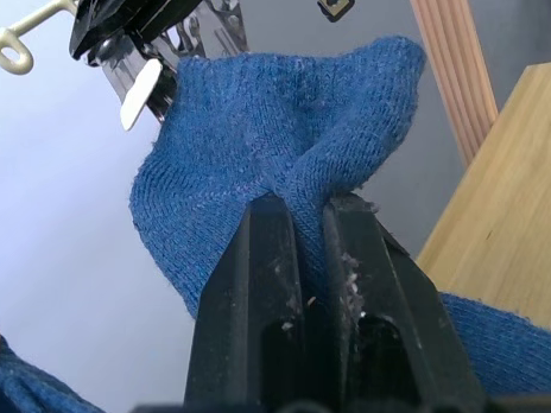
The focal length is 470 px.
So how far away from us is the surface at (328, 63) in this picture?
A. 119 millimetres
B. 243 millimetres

A

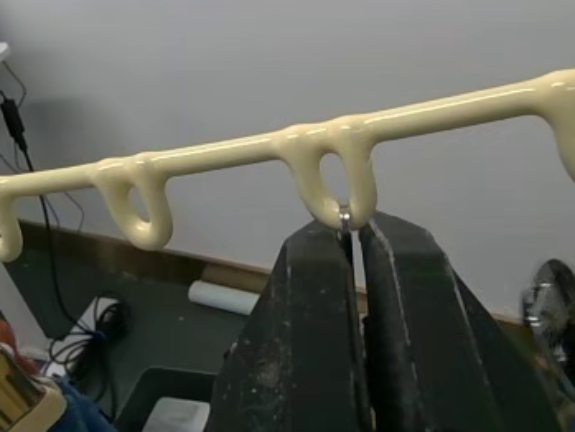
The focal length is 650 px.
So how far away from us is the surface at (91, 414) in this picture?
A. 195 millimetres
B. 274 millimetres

A

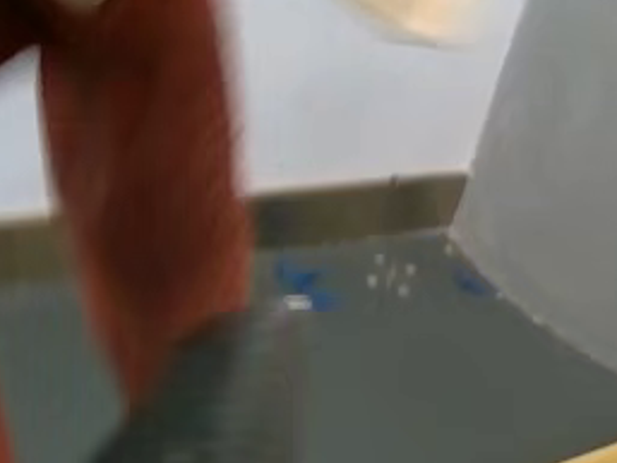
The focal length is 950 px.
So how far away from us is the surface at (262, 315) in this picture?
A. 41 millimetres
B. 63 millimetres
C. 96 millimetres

C

